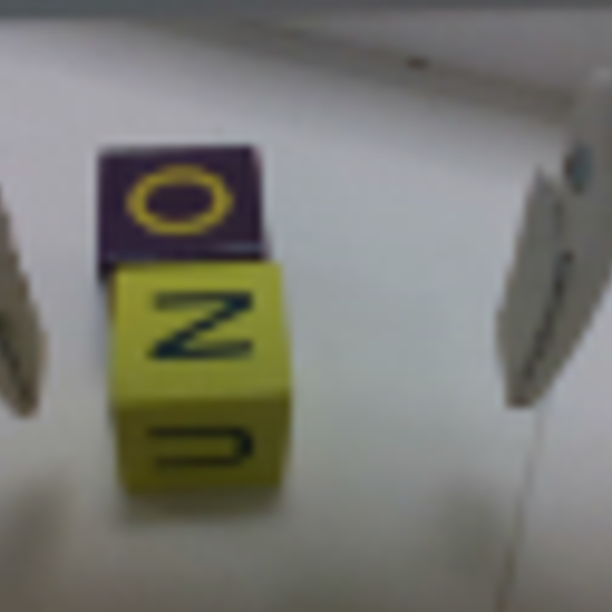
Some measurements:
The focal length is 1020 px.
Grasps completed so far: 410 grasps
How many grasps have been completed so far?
410 grasps
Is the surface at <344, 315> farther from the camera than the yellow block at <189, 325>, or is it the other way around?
The surface at <344, 315>
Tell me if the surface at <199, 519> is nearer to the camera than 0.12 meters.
No
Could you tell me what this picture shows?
A blurry close-up shows two lettered cubes, one dark purple and one yellow, on a pale surface between a gripper's fingers.
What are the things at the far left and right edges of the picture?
They look like the pale fingers of a gripper.
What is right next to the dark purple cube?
A yellow cube with dark letters is right next to it.
